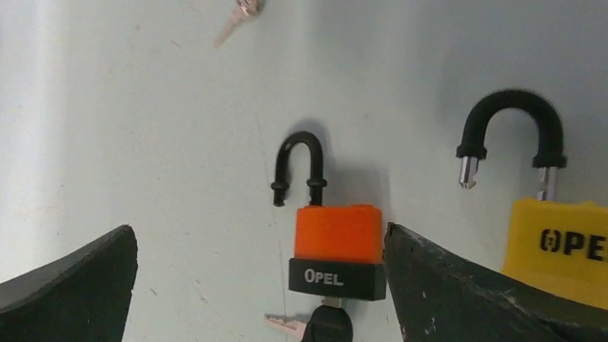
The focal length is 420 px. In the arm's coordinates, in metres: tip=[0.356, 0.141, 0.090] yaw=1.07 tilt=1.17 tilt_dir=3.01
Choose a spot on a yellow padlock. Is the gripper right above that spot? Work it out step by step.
Yellow padlock: at (589, 252)
Spot straight below the gripper: (337, 236)
Gap right in the picture: about 0.091 m
Gap up in the picture: about -0.006 m
Picture right, in the arm's axes = (cos(yaw), sin(yaw)) = (cos(1.07), sin(1.07)) = (0.480, 0.877)
Picture up, in the arm's axes = (-sin(yaw), cos(yaw)) = (-0.877, 0.480)
Move = gap right * picture right + gap up * picture up = 0.091 * (0.480, 0.877) + (-0.006) * (-0.877, 0.480) = (0.049, 0.077) m
Target = tip + move = (0.356, 0.141) + (0.049, 0.077) = (0.405, 0.218) m
Length of the move = sqrt(0.049^2 + 0.077^2) = 0.091 m
Lined up (within 0.02 m)? 0.091 >= 0.02, so no
